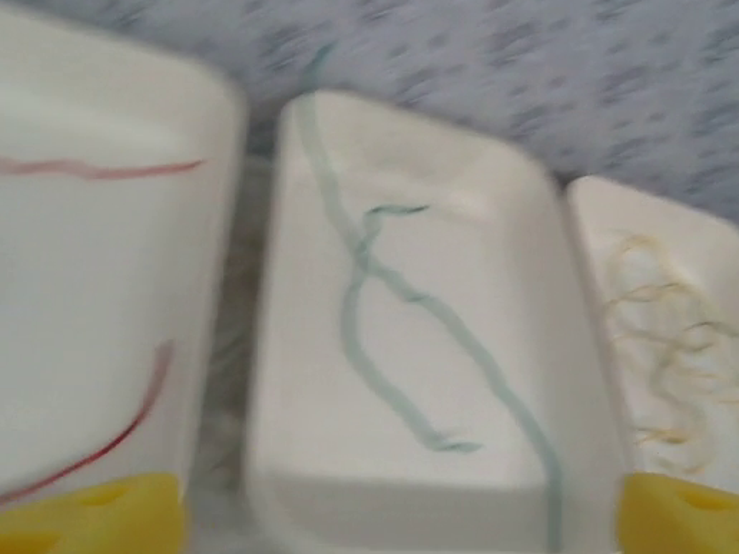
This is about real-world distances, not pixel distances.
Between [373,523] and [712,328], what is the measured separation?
0.460 m

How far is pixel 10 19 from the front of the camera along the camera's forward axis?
1.326 ft

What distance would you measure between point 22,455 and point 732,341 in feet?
2.115

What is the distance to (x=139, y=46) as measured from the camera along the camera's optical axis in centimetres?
42.4

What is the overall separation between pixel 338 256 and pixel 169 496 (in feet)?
1.269

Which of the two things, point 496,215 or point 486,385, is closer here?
point 486,385

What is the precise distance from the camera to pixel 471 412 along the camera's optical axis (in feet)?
1.421

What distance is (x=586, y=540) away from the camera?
0.364m

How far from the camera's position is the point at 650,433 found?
1.592 feet

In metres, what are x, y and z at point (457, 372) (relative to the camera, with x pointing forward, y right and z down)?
(0.450, 0.071, 0.078)

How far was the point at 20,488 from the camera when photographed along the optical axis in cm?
30.3

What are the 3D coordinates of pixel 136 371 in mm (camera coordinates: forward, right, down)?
(361, -148, 60)

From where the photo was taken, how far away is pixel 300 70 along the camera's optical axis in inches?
18.60

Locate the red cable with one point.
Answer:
(69, 168)

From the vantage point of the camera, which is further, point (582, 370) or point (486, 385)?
point (486, 385)

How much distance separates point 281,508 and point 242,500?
0.080 feet

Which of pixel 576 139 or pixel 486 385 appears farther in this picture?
pixel 576 139

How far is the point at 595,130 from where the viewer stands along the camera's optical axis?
538 millimetres
